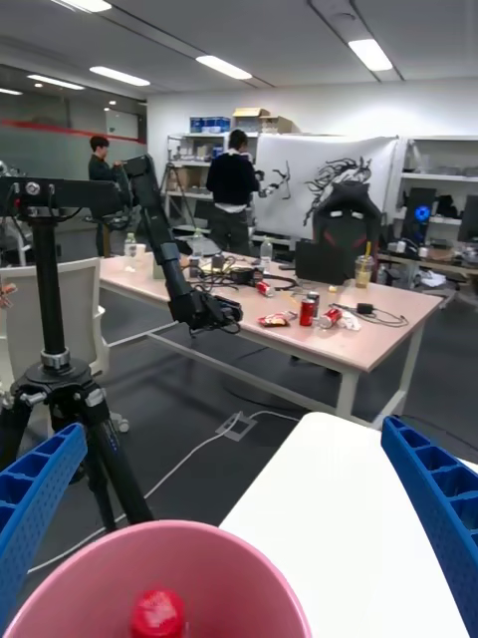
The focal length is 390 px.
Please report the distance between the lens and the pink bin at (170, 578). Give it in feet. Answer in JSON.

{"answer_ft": 0.9}

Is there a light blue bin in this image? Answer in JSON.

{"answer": false}

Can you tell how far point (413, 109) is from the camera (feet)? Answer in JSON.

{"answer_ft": 18.9}

